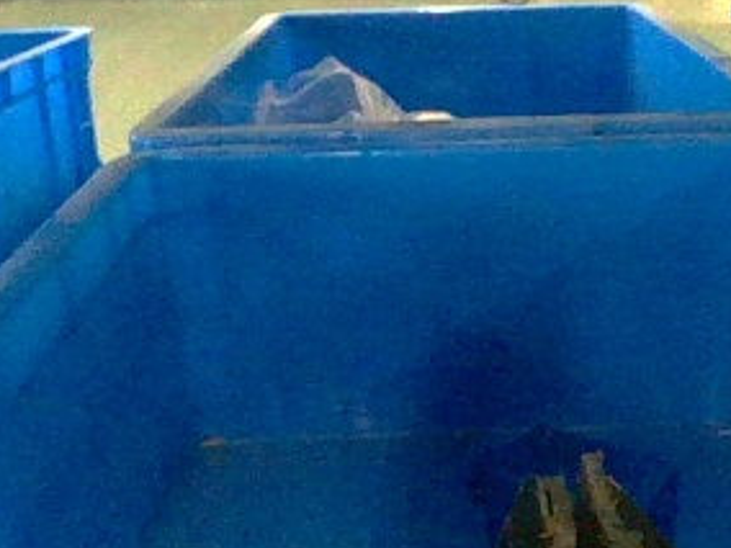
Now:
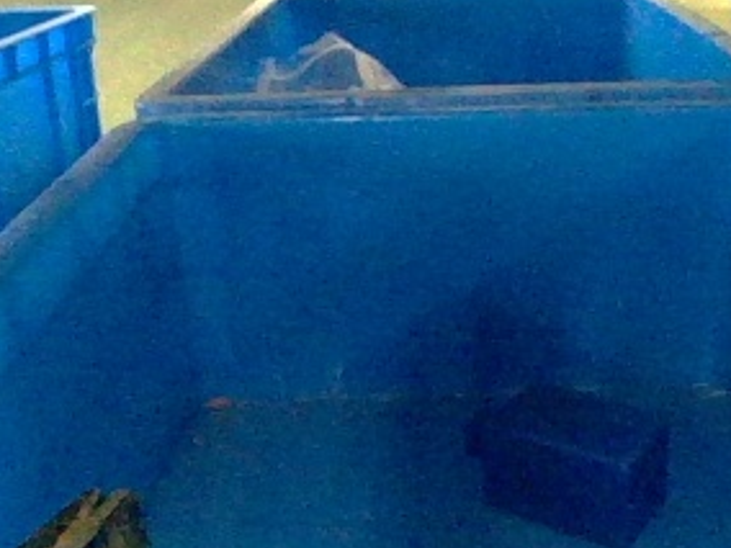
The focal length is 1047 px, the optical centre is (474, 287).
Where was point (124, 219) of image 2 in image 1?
[116, 261]
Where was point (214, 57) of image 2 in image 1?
[212, 84]
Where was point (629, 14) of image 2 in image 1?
[632, 38]
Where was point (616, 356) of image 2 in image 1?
[622, 395]
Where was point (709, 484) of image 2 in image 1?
[719, 533]
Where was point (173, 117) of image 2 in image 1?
[168, 151]
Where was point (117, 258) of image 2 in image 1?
[107, 302]
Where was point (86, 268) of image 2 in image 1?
[74, 316]
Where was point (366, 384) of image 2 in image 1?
[365, 424]
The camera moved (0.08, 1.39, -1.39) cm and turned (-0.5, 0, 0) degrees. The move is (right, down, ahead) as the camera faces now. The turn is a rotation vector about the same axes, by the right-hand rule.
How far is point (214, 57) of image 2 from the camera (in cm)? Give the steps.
Same point in image 1: (212, 84)
Lens distortion: small
Corrected for the turn = (212, 84) rotated by (0.5, 0, 0) degrees = (212, 75)
Disparity in y = 75 − 57 = 18 px
Pixels from centre = 75 − 287 = -212 px
Depth = (focal length × move down − pixels from centre × move ahead) / disparity = (1047 × 1.39 − (-212) × (-1.39)) / 18 = (1455.33 − 294.68) / 18 = 1160.65 / 18 = 64.5 cm
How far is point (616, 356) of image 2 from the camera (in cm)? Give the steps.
Same point in image 1: (622, 395)
Lens distortion: small
Corrected for the turn = (622, 395) rotated by (0.5, 0, 0) degrees = (622, 386)
Disparity in y = 386 − 356 = 30 px
Pixels from centre = 386 − 287 = 99 px
Depth = (focal length × move down − pixels from centre × move ahead) / disparity = (1047 × 1.39 − 99 × (-1.39)) / 30 = (1455.33 − (-137.61)) / 30 = 1592.94 / 30 = 53.1 cm
